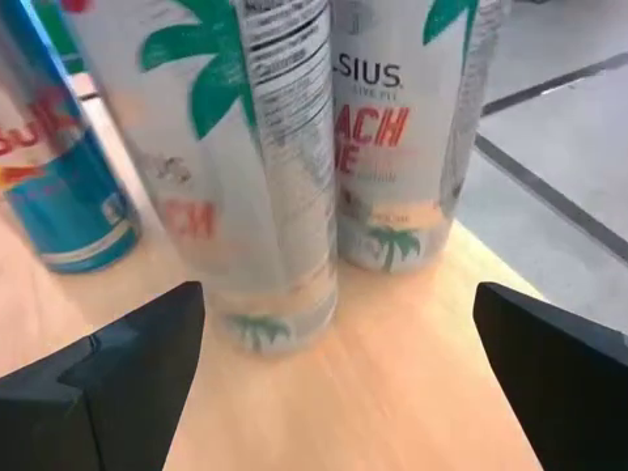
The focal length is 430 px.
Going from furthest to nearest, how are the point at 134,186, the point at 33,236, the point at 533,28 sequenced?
the point at 533,28 > the point at 134,186 > the point at 33,236

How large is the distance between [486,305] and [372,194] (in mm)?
59

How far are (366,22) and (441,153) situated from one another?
0.050 m

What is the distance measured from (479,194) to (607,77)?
3.457ft

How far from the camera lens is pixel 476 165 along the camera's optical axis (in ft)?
5.367

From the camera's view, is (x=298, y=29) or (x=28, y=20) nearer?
(x=298, y=29)

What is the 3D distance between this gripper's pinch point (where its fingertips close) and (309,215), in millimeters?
29

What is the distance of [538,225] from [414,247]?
1437 millimetres

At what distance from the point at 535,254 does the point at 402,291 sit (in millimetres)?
1339

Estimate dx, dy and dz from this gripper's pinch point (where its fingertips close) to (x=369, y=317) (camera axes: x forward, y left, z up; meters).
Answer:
(0.064, -0.013, -0.015)

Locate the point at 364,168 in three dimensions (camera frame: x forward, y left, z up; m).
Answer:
(0.141, -0.017, 0.022)

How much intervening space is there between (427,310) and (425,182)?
0.057 m

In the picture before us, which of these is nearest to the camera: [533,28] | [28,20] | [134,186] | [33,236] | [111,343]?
[111,343]

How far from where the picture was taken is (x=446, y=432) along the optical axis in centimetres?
14.4

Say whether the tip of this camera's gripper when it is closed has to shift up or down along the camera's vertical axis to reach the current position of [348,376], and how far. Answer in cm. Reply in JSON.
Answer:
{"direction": "down", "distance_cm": 3.4}

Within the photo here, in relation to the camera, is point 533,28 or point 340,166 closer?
point 340,166

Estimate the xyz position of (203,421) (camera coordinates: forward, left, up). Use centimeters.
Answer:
(15.0, 3.9, -6.6)

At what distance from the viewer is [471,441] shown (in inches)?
5.56

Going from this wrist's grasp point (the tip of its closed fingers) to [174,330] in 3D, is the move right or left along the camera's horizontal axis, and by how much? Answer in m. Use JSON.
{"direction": "left", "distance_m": 0.038}

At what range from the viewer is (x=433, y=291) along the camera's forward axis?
0.587 feet

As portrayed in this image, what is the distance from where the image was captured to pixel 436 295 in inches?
7.01

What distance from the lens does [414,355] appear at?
6.37 inches

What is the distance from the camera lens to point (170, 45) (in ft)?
0.257

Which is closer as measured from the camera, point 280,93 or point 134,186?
point 280,93

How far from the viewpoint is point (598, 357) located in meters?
0.069

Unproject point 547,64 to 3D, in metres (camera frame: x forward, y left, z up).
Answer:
(2.073, -1.140, 0.833)

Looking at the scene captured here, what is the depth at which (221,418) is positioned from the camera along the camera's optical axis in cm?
15.1
